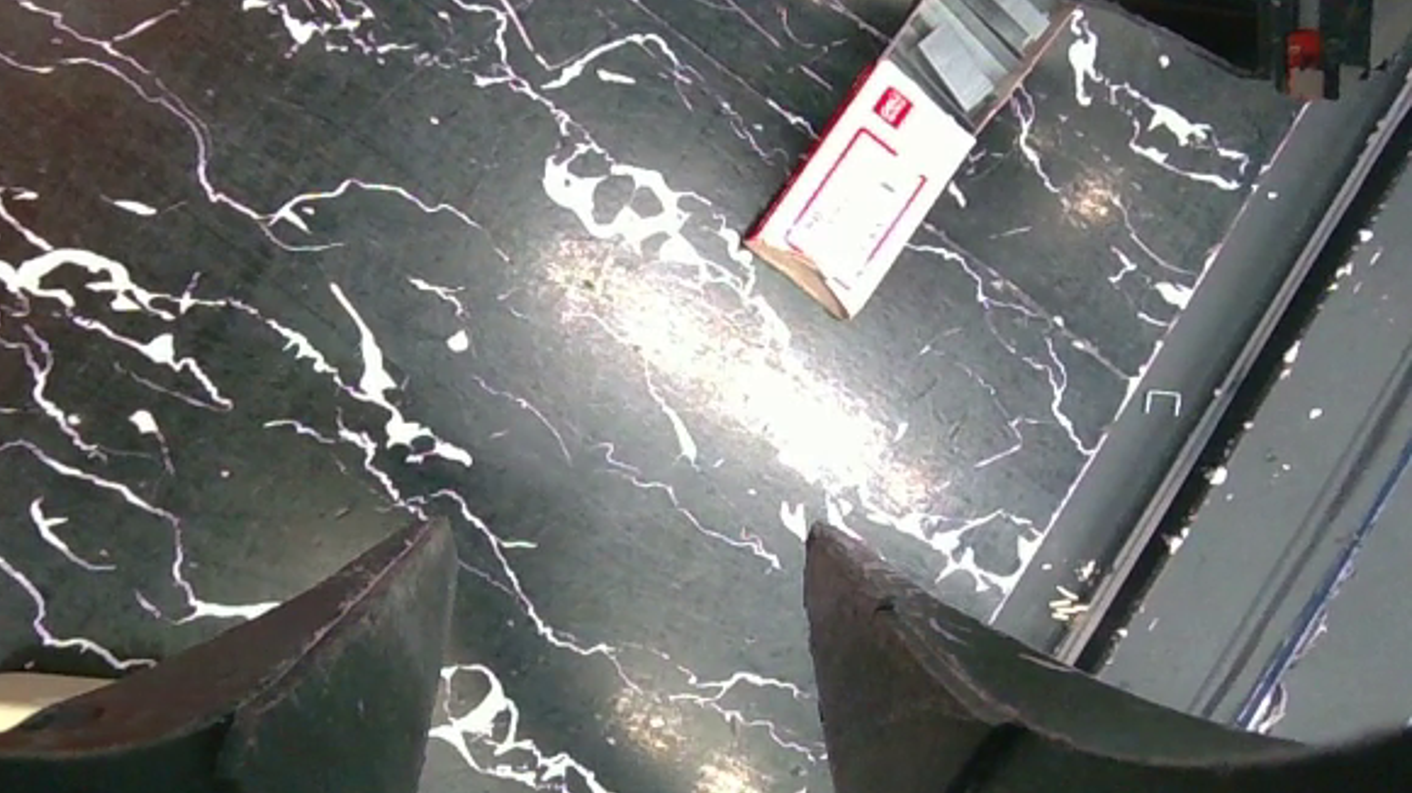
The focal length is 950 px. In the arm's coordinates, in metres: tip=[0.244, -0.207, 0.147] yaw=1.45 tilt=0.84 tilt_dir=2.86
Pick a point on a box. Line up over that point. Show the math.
Box: at (894, 147)
Going straight down, the gripper lands at: (550, 470)
Offset right in the image ≈ 0.102 m
Offset up in the image ≈ 0.098 m
Image right, in the arm's axes = (cos(yaw), sin(yaw)) = (cos(1.45), sin(1.45)) = (0.121, 0.993)
Image up, in the arm's axes = (-sin(yaw), cos(yaw)) = (-0.993, 0.121)
Move = offset right × image right + offset up × image up = 0.102 × (0.121, 0.993) + 0.098 × (-0.993, 0.121) = (-0.085, 0.113) m
New position = tip + move = (0.244, -0.207) + (-0.085, 0.113) = (0.159, -0.094) m
Length of the move = √((-0.085)² + 0.113²) = 0.141 m
Lined up before moving (within 0.02 m)? 0.141 ≥ 0.02, so no
